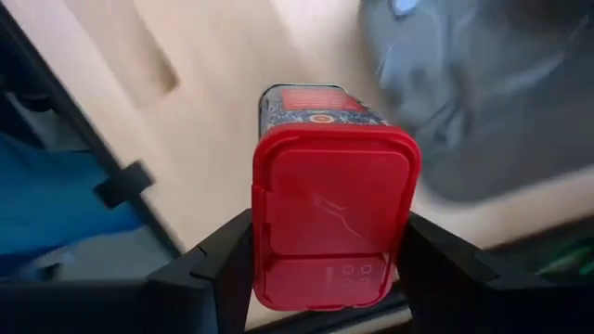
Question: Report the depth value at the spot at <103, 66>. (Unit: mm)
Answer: 239 mm

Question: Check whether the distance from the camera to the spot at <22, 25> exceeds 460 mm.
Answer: No

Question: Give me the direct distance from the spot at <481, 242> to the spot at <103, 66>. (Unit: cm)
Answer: 35.5 cm

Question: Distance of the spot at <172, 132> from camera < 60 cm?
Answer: Yes

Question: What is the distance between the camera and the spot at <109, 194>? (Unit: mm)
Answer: 271 mm

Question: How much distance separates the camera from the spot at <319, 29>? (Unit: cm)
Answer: 21.8 cm

